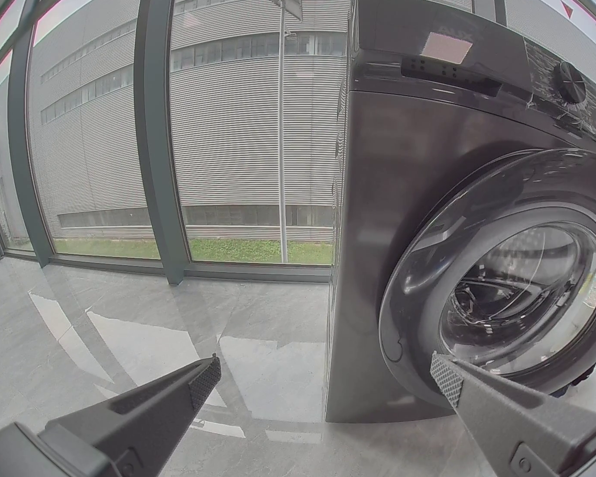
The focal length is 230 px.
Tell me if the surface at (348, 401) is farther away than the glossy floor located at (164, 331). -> No.
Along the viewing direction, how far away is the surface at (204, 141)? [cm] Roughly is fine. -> 97 cm.
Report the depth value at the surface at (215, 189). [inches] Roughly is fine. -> 42 in.
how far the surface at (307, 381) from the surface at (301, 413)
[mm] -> 109 mm.
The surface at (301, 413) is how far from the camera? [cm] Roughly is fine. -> 53 cm.
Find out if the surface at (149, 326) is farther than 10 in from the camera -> Yes.
